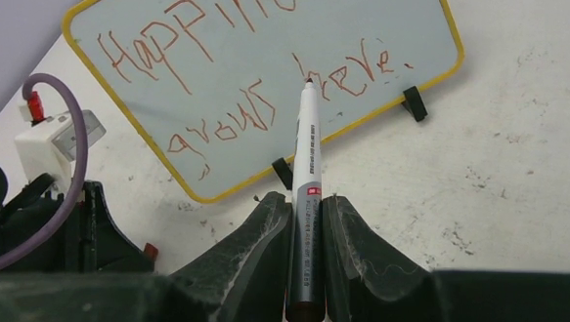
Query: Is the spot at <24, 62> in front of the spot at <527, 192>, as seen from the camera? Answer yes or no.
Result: No.
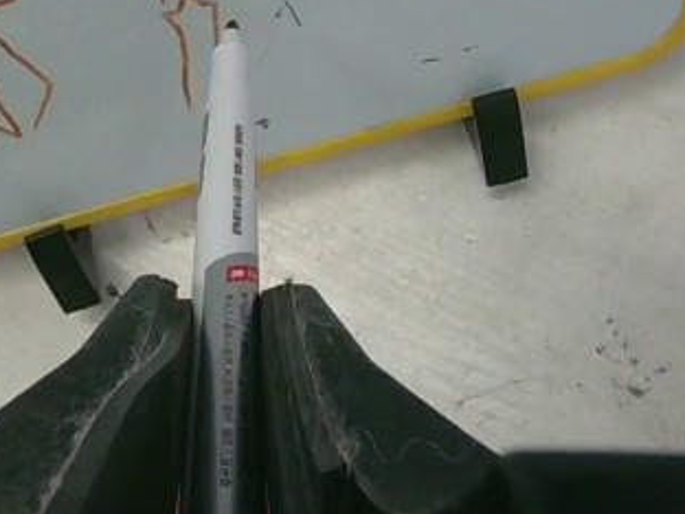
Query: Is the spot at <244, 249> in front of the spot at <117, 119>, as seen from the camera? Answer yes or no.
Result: Yes.
